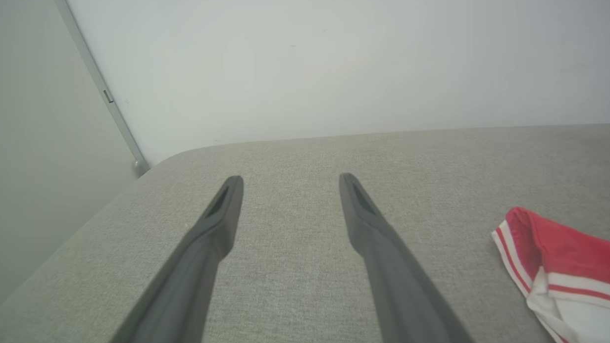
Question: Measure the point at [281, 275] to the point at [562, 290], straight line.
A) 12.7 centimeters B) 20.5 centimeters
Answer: B) 20.5 centimeters

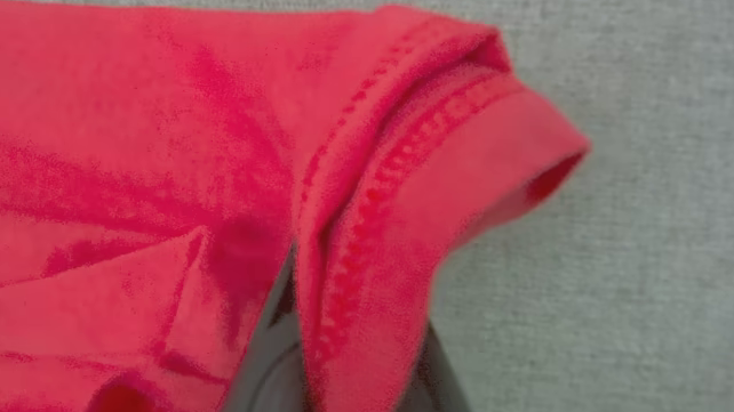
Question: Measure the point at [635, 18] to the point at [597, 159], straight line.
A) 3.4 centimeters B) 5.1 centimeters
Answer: A) 3.4 centimeters

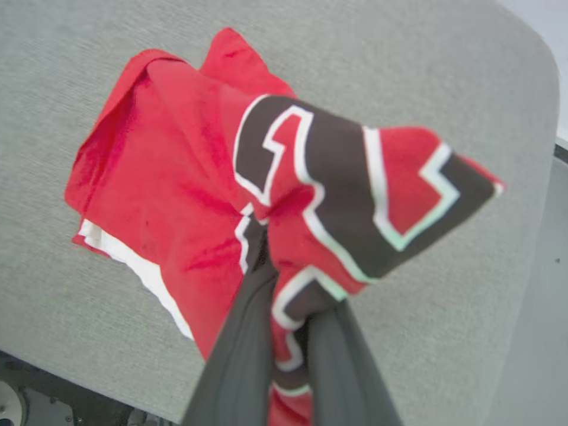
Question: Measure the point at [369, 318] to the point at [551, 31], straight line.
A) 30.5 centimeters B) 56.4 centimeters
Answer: B) 56.4 centimeters

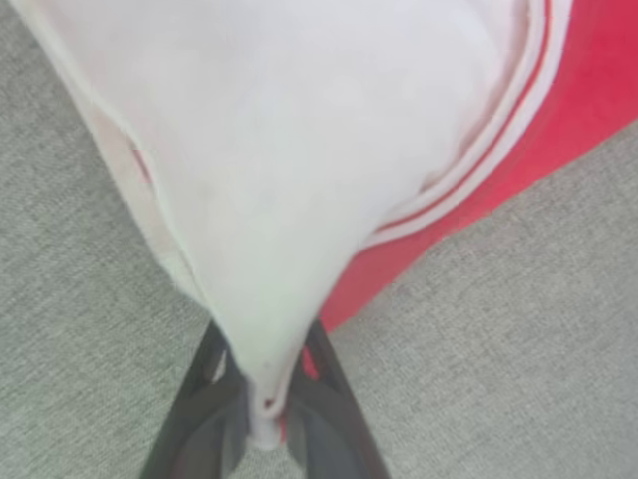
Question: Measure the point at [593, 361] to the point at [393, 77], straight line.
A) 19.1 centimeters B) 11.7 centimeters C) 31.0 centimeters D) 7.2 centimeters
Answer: B) 11.7 centimeters

